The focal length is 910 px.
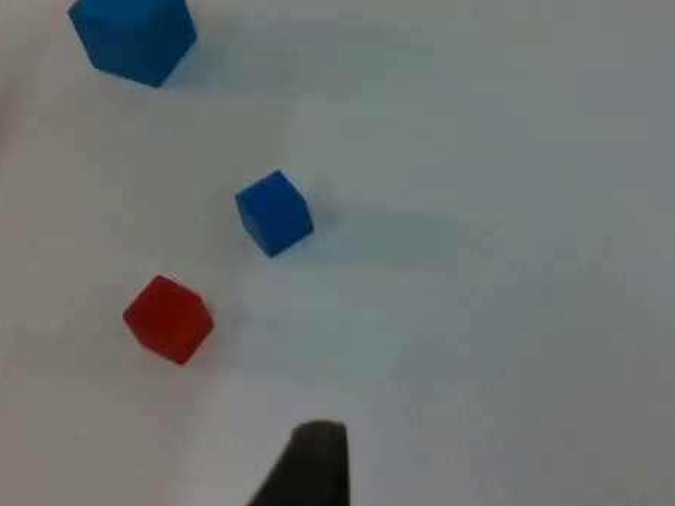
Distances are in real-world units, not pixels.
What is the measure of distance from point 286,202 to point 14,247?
160 millimetres

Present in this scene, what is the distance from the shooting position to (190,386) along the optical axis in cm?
46.3

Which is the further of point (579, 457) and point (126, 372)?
point (126, 372)

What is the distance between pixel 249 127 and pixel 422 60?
0.386ft

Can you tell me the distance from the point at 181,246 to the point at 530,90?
227 millimetres

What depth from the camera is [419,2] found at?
1.975 feet

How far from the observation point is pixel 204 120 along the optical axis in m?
0.562

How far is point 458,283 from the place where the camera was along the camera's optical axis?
1.568 feet

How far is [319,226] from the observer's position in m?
0.508

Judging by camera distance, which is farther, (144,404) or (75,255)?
(75,255)

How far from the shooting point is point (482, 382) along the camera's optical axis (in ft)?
1.460

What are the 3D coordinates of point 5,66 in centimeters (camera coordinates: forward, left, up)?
(60.7, 21.5, 12.1)

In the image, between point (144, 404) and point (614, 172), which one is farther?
point (614, 172)

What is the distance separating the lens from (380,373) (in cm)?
45.4

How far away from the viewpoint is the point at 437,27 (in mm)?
587

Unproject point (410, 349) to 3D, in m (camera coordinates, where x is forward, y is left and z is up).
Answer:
(0.460, -0.037, -0.049)

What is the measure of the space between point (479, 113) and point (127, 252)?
0.721 ft

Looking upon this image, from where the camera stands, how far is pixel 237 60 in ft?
1.930

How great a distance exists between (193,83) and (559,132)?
0.230 metres

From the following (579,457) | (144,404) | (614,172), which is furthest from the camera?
(614,172)

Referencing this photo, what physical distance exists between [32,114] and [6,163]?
0.040 m

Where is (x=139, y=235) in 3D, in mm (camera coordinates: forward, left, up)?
(519, 110, 10)

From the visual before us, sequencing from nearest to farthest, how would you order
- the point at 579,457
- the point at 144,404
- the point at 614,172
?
1. the point at 579,457
2. the point at 144,404
3. the point at 614,172
